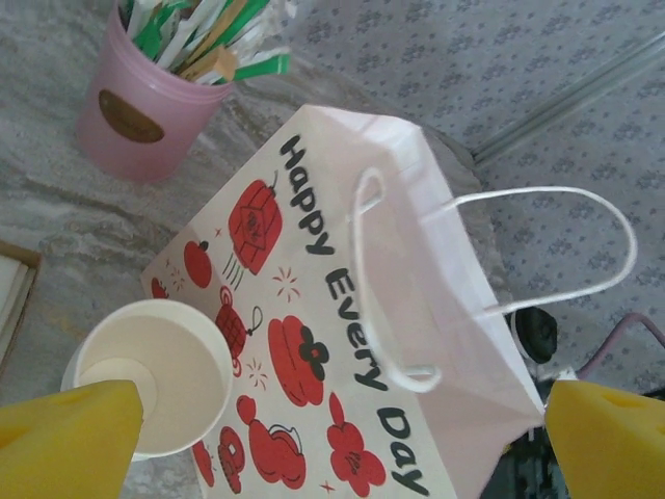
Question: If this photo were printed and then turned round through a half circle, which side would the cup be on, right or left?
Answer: Right.

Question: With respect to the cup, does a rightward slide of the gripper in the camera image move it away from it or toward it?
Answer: Away from it.

